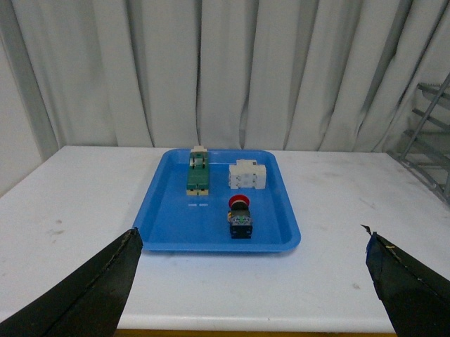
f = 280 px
Could you estimate how far the blue tray at (166,221) is from the fingertips of the gripper, in cm? Round it. Answer: about 41 centimetres
Tell the distance of the fingers tips to the button at (240,217). Measure in cm. Round it. Answer: about 36 centimetres
